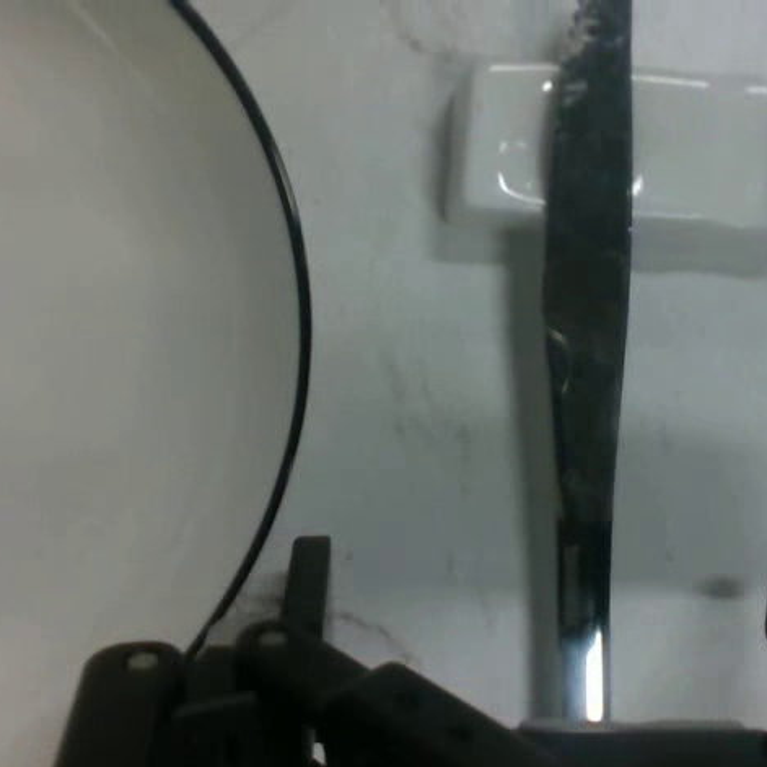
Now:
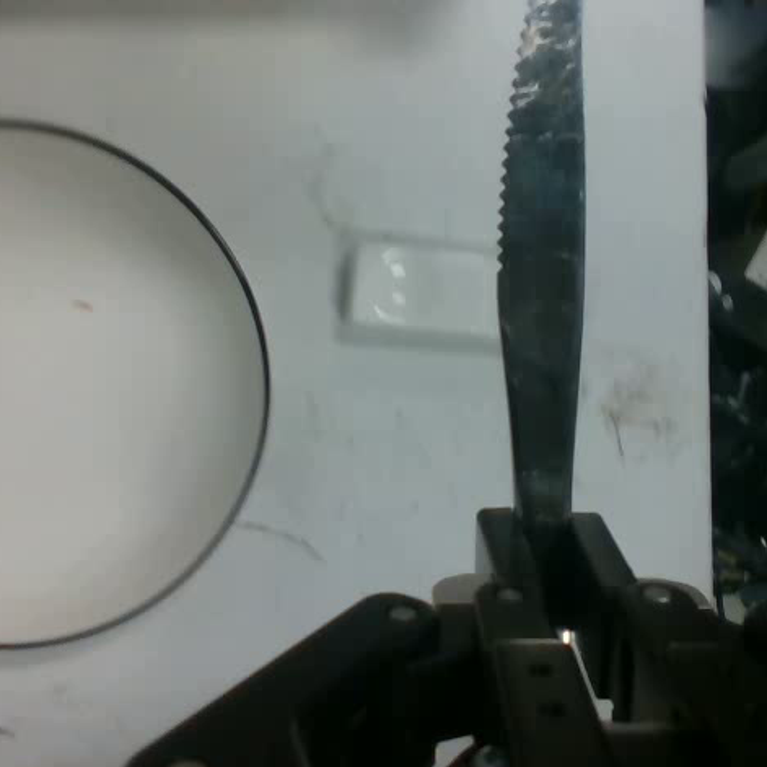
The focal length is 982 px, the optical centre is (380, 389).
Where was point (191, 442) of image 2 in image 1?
[170, 443]
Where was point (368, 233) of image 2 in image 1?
[491, 55]
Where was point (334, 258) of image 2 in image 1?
[427, 106]
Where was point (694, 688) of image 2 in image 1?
on the gripper
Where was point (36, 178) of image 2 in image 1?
out of view
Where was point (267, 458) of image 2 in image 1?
[312, 473]
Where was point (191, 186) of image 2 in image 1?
out of view
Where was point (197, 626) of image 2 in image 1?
out of view
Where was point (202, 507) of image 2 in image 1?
[191, 565]
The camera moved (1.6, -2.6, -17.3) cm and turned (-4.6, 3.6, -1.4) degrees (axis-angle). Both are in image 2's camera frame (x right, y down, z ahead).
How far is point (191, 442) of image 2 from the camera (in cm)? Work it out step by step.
Same point in image 1: (170, 443)
Lens distortion: small
With the camera's turn undone = (170, 443) rotated by (4.6, -3.6, 1.4) degrees = (104, 358)
Parallax in x = 104 - 191 = -87 px
Pixels from centre = 104 - 380 = -276 px
Depth = (focal length * move right - pixels from centre * move ahead) / parallax = (982 * 1.6 - (-276) * (-17.3)) / (-87) = (1571.2 - 4774.8) / (-87) = -3203.6 / (-87) = 36.8 cm
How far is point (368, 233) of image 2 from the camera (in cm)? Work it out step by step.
Same point in image 1: (491, 55)
Lens distortion: small
With the camera's turn undone = (491, 55) rotated by (4.6, -3.6, 1.4) degrees = (441, -31)
Parallax in y = -31 - 233 = -264 px
Pixels from centre = -31 - 389 = -420 px
Depth = (focal length * move down - pixels from centre * move ahead) / parallax = (982 * (-2.6) - (-420) * (-17.3)) / (-264) = (-2553.2 - 7266) / (-264) = -9819.2 / (-264) = 37.2 cm
